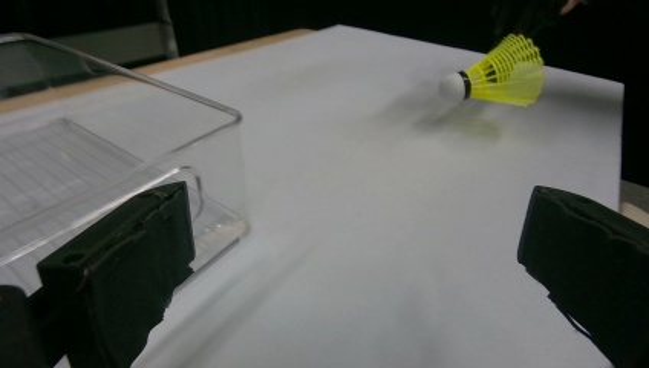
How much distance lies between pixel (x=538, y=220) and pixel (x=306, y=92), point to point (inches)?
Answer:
Estimated: 13.5 inches.
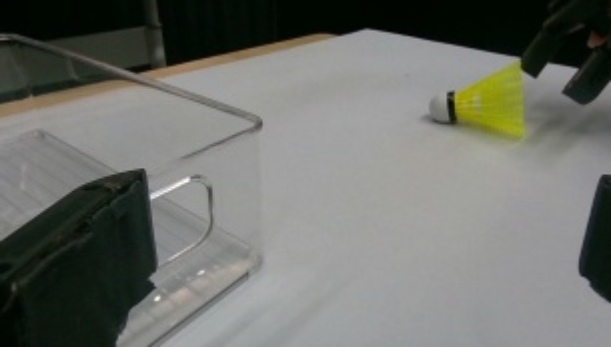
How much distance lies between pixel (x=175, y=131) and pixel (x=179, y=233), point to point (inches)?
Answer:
Estimated: 2.9 inches.
